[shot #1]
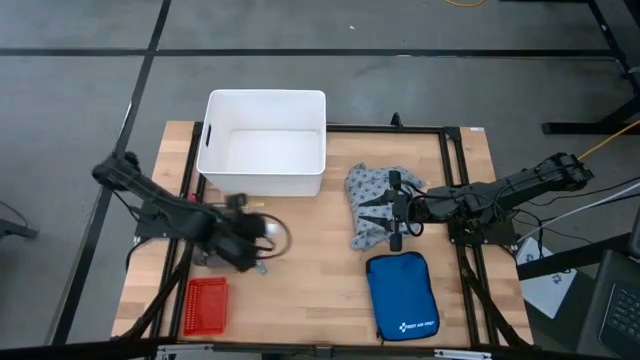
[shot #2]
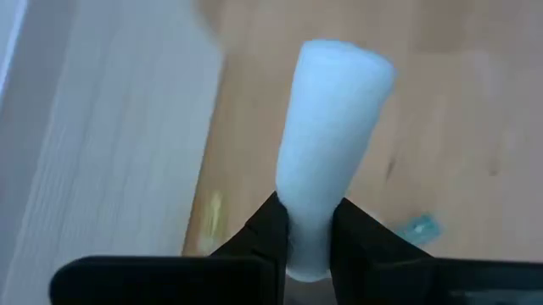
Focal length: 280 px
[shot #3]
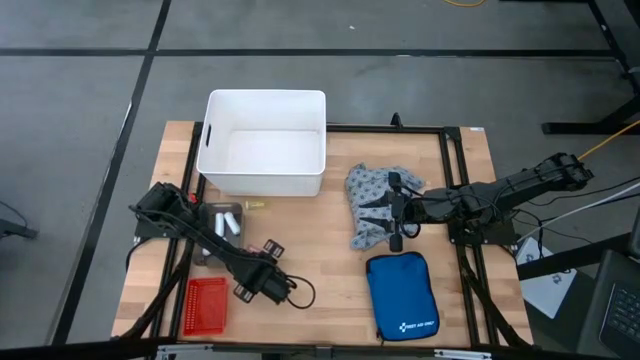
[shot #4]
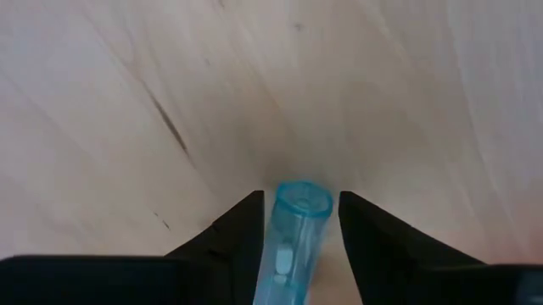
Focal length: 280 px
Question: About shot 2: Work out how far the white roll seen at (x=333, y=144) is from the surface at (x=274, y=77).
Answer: 0.279 metres.

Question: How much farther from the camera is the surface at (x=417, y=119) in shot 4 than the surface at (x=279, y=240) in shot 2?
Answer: 0.044 metres.

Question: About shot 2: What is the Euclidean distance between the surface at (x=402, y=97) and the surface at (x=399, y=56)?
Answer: 0.050 metres.

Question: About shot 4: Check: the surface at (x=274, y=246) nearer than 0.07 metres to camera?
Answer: No.

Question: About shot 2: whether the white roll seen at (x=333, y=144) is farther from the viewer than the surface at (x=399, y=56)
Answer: No.

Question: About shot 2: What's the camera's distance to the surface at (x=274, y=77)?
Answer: 0.341 metres.

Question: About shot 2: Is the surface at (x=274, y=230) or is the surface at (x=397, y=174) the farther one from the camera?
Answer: The surface at (x=397, y=174).

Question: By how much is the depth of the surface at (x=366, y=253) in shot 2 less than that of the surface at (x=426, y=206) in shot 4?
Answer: 0.064 metres.

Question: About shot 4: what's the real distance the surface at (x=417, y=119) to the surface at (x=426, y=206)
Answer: 0.042 metres.

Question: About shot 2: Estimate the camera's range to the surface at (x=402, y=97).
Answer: 0.307 metres.

